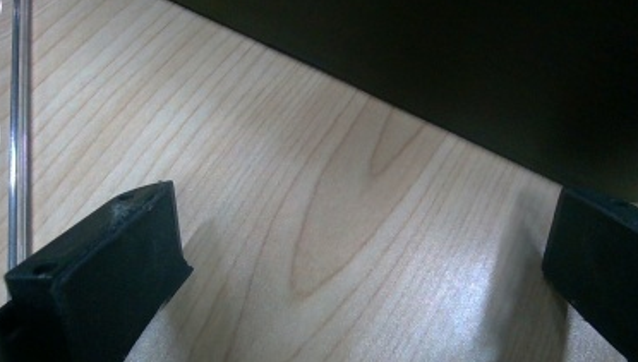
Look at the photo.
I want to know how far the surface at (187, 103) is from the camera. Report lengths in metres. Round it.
0.12
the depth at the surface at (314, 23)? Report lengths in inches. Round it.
4
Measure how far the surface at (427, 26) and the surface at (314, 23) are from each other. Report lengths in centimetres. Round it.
3
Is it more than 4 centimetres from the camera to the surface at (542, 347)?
Yes
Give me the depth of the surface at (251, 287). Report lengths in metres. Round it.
0.09
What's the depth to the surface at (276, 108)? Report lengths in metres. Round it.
0.12
